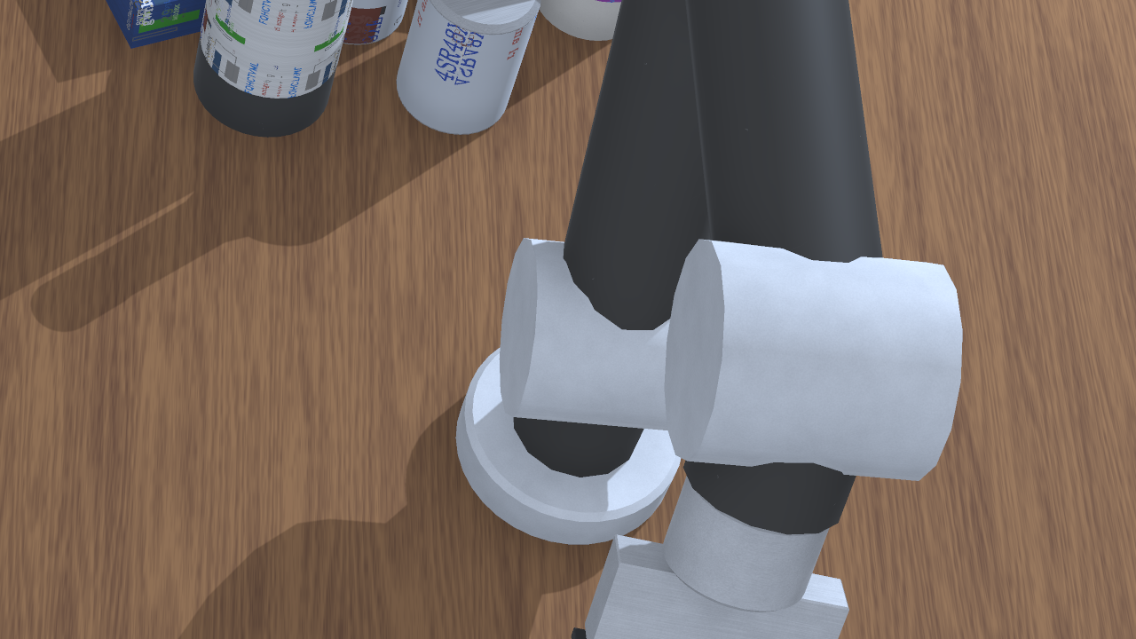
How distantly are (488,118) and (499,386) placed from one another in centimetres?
21.8

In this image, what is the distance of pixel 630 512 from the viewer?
1.592 meters

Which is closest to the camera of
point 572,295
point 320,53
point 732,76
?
point 732,76

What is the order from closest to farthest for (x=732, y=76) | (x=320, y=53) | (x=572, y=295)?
1. (x=732, y=76)
2. (x=572, y=295)
3. (x=320, y=53)

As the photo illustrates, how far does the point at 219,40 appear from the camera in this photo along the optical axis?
1671mm

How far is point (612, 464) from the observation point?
159.2 cm

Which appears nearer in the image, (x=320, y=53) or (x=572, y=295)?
(x=572, y=295)

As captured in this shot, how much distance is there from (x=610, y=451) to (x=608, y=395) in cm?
8.0

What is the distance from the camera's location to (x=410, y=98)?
5.734ft

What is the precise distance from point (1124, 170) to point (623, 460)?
0.482 meters

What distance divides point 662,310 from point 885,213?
0.359 meters

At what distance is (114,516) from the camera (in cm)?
155.1

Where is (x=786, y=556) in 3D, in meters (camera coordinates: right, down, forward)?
(0.101, 0.109, 1.257)

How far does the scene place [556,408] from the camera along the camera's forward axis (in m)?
1.510

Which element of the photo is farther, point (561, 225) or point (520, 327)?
point (561, 225)

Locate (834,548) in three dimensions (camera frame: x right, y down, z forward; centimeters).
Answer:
(16.1, 13.8, 164.9)

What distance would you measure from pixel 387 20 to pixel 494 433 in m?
0.322

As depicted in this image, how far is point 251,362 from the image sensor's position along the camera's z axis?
1.629m

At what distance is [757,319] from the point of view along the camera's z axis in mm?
1191

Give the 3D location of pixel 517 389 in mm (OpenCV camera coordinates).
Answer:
(-28, 39, 1514)

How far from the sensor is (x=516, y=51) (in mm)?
1705

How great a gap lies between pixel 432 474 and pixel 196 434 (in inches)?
5.53
